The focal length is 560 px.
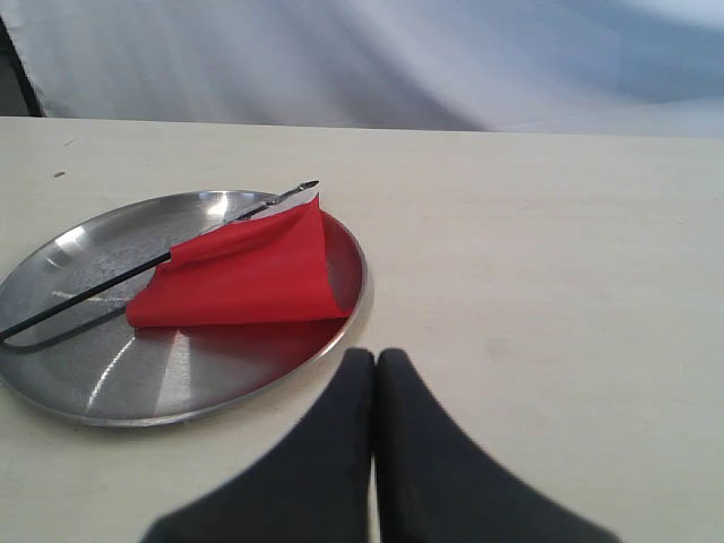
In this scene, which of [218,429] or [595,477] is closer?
[595,477]

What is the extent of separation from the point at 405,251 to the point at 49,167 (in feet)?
1.332

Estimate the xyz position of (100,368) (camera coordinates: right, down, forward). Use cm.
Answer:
(-16.3, 7.5, 35.1)

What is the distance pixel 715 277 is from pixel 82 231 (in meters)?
0.495

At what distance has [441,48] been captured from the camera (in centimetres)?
98.4

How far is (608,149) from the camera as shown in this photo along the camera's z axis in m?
0.608

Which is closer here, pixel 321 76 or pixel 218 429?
pixel 218 429

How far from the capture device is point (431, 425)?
0.084m

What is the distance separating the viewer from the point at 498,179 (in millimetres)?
558

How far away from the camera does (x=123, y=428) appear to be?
0.309 meters

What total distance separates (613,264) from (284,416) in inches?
11.01

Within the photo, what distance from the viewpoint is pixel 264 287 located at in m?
0.375

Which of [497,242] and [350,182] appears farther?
[350,182]

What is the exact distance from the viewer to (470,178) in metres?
0.561

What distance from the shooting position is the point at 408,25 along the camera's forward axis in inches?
38.52

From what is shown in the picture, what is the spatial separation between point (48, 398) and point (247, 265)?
15.5 centimetres

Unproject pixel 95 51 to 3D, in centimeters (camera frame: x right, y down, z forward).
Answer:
(-51.7, -38.4, 109.7)

